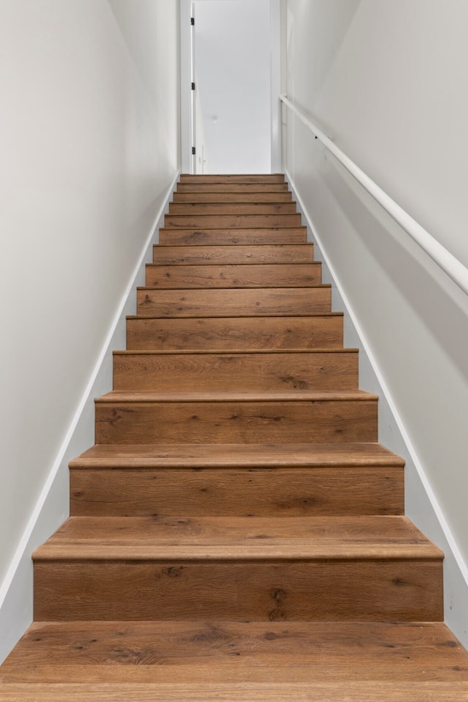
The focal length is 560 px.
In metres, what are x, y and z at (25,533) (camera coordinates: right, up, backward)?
(-0.50, -0.43, -1.36)

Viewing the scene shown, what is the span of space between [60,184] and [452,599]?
4.78 ft

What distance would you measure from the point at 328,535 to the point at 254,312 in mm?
1313

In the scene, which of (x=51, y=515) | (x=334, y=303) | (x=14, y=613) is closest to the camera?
(x=14, y=613)

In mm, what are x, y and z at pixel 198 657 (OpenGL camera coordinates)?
(-73, -633, -1184)

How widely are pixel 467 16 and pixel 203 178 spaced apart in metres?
3.49

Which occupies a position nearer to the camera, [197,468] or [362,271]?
[197,468]

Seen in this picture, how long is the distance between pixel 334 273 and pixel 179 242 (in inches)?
42.5

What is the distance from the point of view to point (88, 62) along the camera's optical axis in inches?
73.0

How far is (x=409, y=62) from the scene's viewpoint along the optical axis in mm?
1530

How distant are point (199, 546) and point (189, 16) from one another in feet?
15.4

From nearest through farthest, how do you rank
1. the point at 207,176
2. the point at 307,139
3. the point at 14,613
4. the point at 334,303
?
the point at 14,613
the point at 334,303
the point at 307,139
the point at 207,176

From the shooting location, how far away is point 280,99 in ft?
14.5

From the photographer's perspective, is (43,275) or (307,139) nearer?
(43,275)

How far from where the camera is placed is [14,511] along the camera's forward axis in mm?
1309

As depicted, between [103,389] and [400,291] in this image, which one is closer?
[400,291]

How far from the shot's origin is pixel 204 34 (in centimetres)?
593

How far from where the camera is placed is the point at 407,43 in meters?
1.54

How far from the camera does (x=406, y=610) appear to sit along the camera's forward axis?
1.33m

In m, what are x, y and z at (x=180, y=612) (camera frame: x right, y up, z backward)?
(-0.13, -0.62, -1.34)

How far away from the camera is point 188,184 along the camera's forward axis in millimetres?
4319

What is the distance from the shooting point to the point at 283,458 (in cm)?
163

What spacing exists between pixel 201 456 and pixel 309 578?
48 cm
